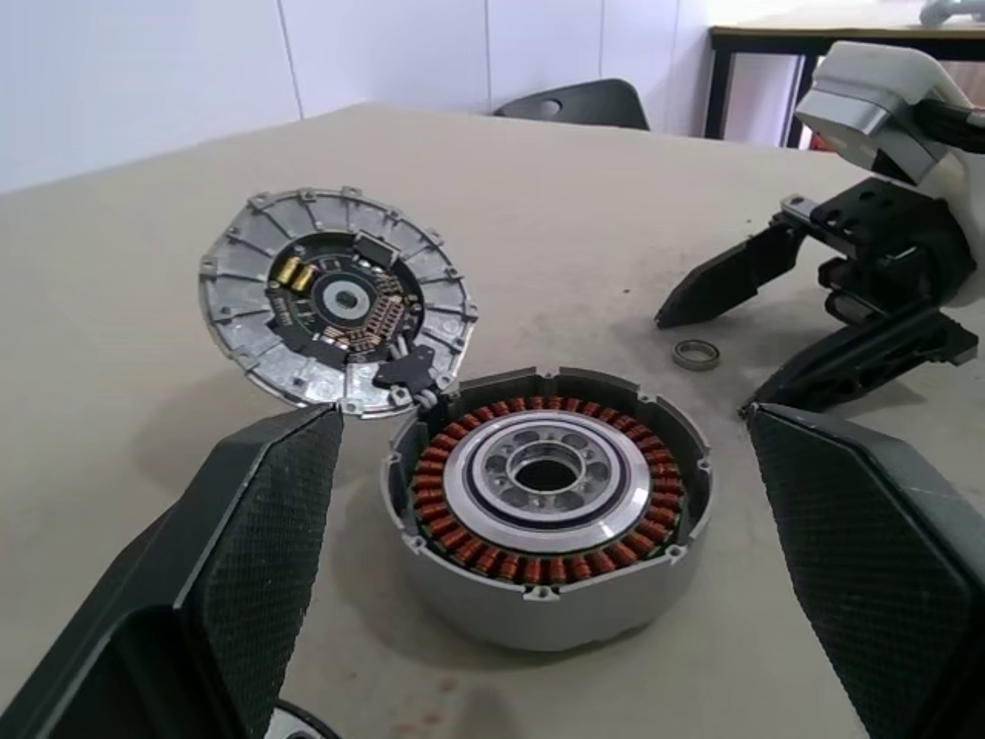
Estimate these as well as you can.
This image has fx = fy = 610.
Question: Before the grasp: does the lid seen at <340, 304> fit within a 1.6 in grip aperture? Answer yes or no.
Answer: no

